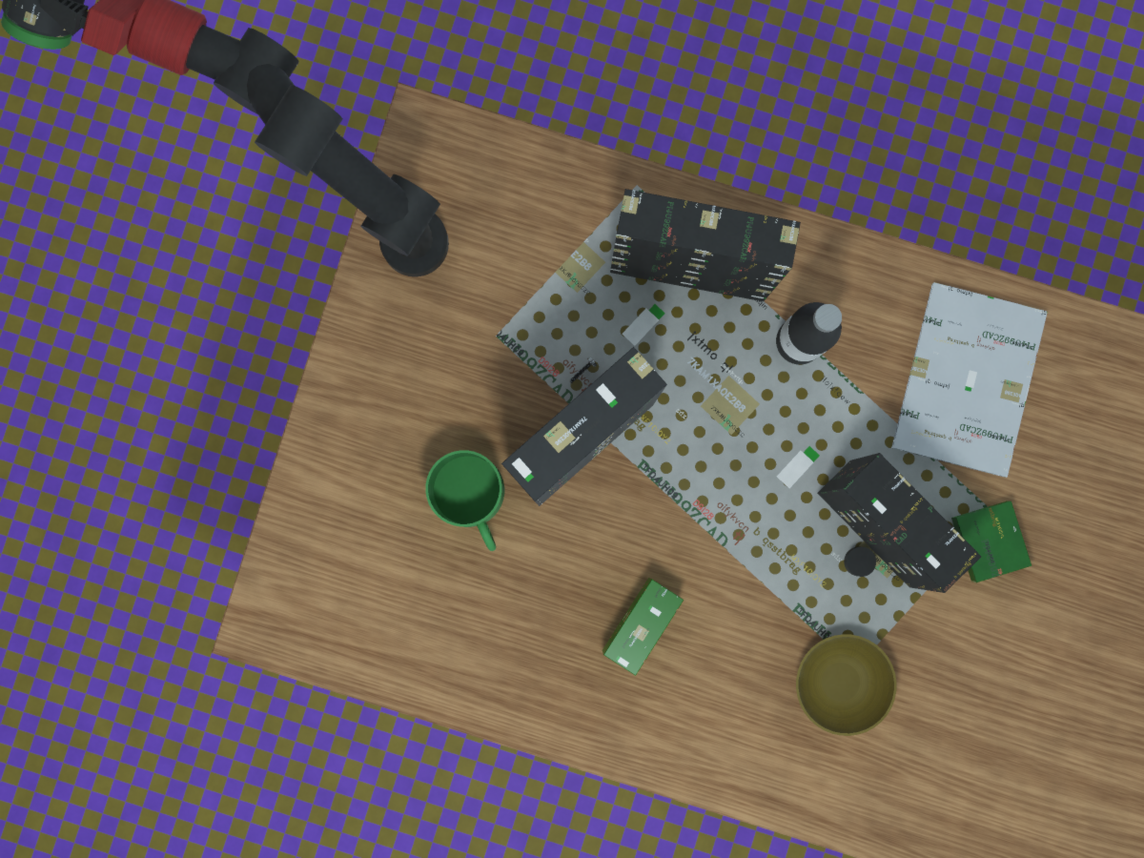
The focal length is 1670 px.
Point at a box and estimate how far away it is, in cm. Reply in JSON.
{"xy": [642, 626], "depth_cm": 199.9}
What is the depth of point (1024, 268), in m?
2.963
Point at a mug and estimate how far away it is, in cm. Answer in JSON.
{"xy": [465, 491], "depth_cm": 208.4}
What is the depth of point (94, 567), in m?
2.923
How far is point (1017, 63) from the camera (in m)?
2.986
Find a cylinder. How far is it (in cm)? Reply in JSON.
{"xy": [860, 561], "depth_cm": 206.3}
